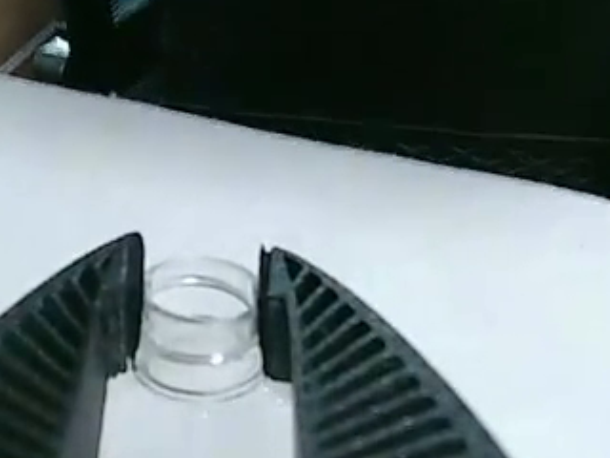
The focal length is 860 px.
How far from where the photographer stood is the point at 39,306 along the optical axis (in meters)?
0.12

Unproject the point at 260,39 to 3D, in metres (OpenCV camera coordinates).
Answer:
(-0.029, -0.124, 0.556)

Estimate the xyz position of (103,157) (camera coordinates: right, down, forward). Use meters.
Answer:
(-0.099, -0.035, 0.417)

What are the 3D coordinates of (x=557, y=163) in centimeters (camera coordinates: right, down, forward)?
(15.9, -4.2, 56.1)

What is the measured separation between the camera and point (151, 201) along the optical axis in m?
0.39

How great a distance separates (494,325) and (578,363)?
0.107 ft

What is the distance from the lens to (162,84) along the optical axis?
60.5cm

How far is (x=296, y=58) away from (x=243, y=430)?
325 mm

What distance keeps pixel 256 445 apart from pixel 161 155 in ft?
0.61

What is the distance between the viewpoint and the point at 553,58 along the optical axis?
50.5 cm

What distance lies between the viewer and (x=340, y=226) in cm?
39.2

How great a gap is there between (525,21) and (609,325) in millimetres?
205

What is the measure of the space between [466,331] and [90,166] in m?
0.19

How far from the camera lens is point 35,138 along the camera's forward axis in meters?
0.42

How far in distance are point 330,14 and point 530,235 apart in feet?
0.67

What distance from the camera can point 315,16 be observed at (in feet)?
1.75

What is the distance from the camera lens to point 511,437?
302mm

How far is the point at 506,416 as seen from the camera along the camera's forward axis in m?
0.31
